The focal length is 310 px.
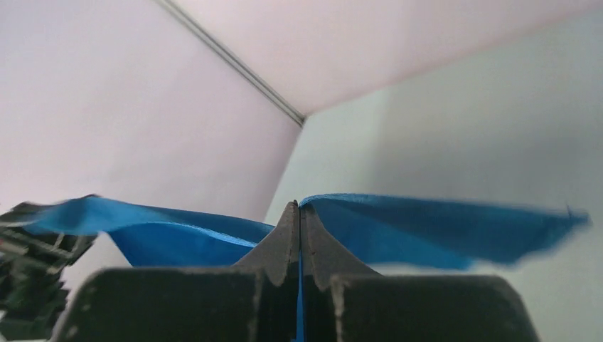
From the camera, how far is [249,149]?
1.082 m

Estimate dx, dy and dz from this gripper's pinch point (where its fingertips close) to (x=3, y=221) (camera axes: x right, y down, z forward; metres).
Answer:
(-0.369, 0.045, 0.224)

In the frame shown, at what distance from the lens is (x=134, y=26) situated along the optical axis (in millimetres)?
879

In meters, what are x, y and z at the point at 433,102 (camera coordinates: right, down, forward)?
(0.307, -0.162, 0.727)

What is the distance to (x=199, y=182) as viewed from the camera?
95.6 centimetres

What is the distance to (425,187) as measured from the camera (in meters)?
0.615

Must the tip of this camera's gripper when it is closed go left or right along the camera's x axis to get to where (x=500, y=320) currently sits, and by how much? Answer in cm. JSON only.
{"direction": "right", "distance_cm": 2.1}

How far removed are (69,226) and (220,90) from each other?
2.427 ft

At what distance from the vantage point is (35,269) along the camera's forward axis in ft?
1.303

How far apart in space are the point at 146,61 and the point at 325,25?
1.733 feet

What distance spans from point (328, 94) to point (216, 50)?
0.406 meters

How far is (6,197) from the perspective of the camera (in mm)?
668

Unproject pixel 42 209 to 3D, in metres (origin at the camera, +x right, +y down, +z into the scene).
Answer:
(-0.349, 0.051, 0.404)

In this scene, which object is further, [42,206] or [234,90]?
[234,90]

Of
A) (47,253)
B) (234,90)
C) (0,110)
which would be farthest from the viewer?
(234,90)

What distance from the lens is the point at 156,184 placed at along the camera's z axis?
87.3 centimetres

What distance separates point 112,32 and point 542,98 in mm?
1034

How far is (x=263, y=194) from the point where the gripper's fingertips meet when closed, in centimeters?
96.4

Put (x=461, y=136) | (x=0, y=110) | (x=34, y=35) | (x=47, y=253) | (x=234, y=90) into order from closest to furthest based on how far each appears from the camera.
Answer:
(x=47, y=253), (x=461, y=136), (x=0, y=110), (x=34, y=35), (x=234, y=90)

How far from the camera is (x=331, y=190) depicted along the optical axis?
2.711 ft

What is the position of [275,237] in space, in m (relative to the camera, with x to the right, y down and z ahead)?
(-0.009, 0.021, 0.098)

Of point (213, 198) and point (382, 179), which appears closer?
point (382, 179)

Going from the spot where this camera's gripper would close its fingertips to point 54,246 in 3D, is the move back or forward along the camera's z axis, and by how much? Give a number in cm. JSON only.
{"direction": "forward", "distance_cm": 23.9}

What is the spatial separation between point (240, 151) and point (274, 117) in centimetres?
20.4

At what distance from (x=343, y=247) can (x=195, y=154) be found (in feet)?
3.075

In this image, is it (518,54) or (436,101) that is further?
(436,101)

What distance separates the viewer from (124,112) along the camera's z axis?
2.752 ft
